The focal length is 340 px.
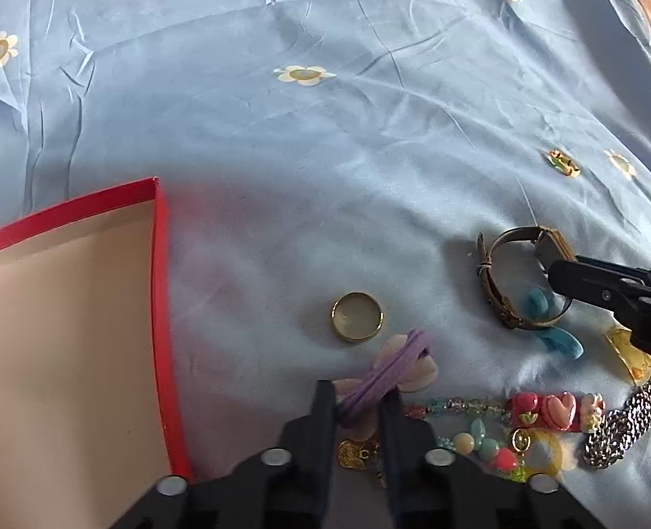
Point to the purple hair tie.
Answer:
(394, 363)

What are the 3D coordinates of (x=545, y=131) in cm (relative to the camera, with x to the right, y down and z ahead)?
(20.1, -13.3, 25.9)

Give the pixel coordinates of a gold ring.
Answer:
[355,316]

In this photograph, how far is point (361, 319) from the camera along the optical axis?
5.89 inches

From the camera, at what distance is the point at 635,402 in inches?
4.74

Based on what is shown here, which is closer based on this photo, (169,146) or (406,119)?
(169,146)

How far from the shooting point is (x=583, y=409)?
119 millimetres

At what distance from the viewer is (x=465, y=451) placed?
4.47 inches

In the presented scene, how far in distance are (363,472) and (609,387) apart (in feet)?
0.456

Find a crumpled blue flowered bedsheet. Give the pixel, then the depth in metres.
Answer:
(316, 161), 0.187 metres

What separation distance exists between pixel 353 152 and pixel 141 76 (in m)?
0.223

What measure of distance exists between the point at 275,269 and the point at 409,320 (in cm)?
6.8

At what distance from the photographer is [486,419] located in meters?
0.123

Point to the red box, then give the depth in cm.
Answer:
(159, 273), 14.1 cm

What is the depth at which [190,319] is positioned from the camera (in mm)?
151

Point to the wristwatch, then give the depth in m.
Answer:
[489,287], 0.155 m

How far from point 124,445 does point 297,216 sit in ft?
0.449

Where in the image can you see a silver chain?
(628,424)

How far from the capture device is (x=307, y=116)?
220 millimetres

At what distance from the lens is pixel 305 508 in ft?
0.199

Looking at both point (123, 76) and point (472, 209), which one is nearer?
point (472, 209)

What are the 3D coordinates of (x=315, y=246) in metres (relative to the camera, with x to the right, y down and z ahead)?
(-0.005, -0.009, 0.170)

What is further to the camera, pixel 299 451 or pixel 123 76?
pixel 123 76
